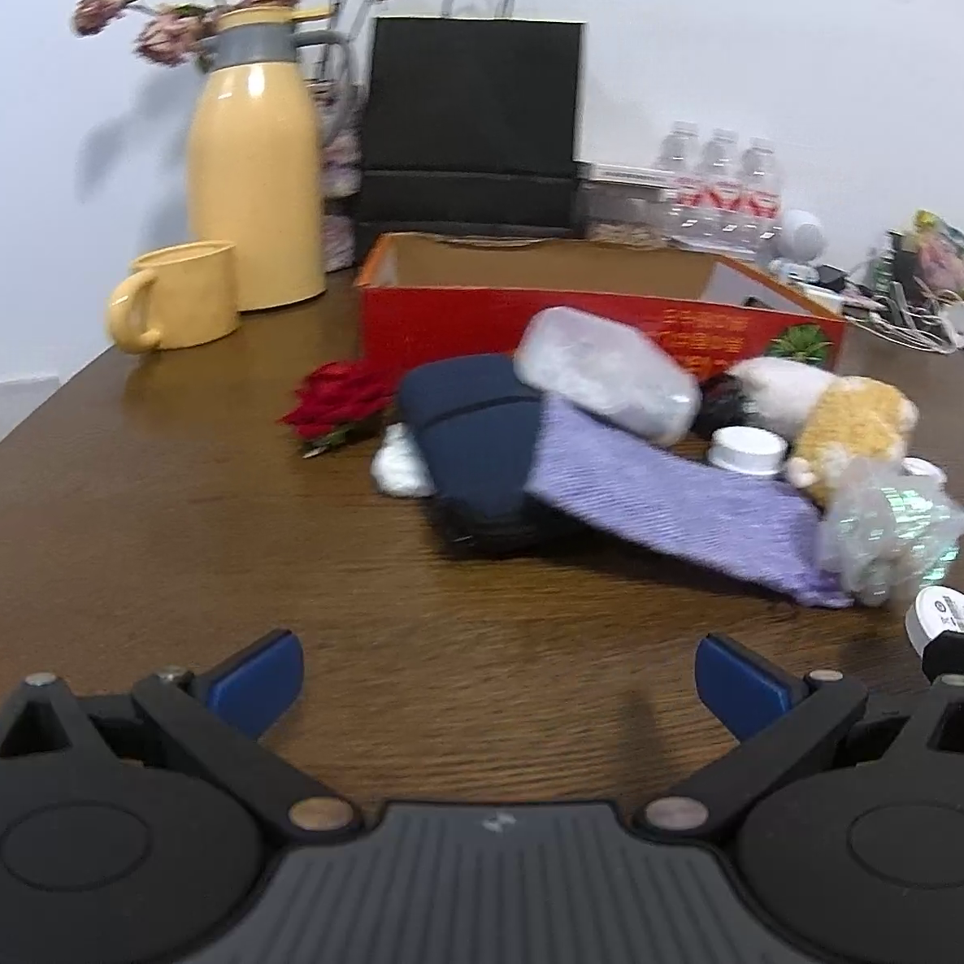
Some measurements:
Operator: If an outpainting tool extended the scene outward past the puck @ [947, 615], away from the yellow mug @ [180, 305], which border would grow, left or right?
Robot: right
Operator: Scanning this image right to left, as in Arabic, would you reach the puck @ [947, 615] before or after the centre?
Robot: before
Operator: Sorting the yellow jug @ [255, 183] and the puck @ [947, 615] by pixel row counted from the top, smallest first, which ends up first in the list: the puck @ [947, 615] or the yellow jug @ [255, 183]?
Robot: the yellow jug
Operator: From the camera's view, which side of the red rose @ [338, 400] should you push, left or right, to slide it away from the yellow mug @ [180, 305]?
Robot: left
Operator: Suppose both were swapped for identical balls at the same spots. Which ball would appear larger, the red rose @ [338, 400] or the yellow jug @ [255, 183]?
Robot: the red rose
